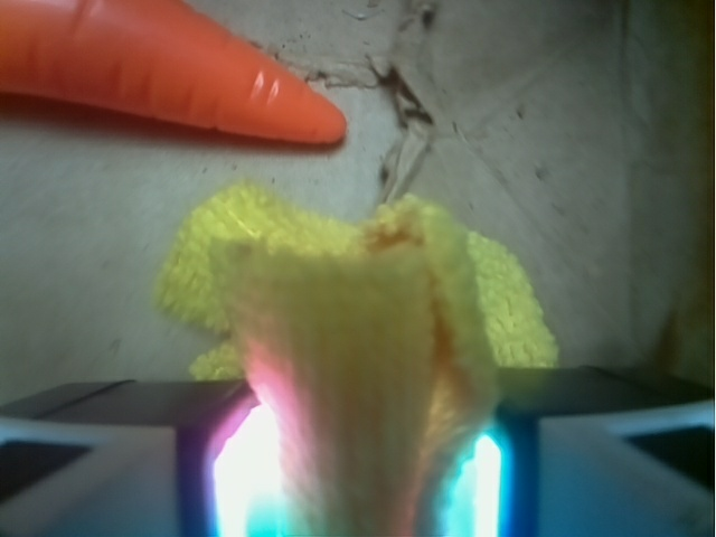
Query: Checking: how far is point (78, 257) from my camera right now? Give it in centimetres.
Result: Approximately 7.3 centimetres.
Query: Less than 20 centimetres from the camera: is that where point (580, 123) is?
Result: yes
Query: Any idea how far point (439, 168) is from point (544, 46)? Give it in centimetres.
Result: Approximately 3.7 centimetres.
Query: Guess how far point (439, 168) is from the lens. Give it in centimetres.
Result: Depth: 7.6 centimetres.
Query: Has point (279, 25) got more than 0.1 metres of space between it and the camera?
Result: no
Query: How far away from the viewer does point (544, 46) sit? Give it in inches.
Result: I'd estimate 3.0 inches.
